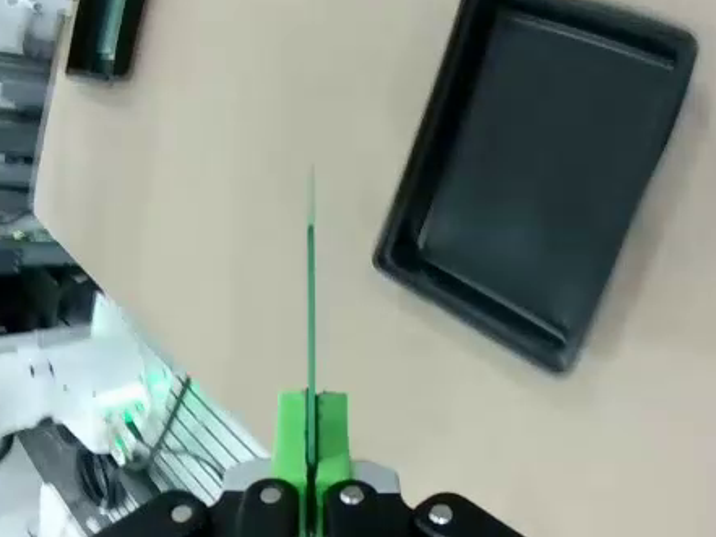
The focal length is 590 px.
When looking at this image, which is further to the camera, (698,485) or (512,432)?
(512,432)

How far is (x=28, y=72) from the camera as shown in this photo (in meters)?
1.687

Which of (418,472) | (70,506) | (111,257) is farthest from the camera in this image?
(70,506)

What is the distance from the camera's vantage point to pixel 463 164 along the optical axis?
35.0 cm

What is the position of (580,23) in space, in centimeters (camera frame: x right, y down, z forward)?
(12.6, -13.5, 28.9)

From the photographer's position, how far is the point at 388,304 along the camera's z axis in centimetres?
39.3

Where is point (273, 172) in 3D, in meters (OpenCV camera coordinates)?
(-0.067, -0.076, 0.455)

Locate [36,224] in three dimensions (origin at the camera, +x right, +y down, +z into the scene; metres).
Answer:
(-1.163, -0.162, 1.880)

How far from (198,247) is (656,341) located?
38.9 centimetres

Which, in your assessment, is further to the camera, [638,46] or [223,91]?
[223,91]

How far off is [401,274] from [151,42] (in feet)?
1.315

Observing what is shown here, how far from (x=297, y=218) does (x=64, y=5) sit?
58.59 inches

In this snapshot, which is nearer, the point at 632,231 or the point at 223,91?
the point at 632,231

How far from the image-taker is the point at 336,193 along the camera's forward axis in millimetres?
417

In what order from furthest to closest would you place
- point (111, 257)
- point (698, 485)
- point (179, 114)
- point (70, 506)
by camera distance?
point (70, 506)
point (111, 257)
point (179, 114)
point (698, 485)

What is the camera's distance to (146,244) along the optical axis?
57.0 cm

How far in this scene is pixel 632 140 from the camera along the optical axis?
287 mm

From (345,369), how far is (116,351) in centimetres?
52.0

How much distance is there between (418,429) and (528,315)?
0.113 metres

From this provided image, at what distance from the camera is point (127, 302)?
0.603 metres

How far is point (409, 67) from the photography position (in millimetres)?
373

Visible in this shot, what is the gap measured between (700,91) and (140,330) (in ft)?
1.806

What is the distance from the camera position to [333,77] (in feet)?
1.353
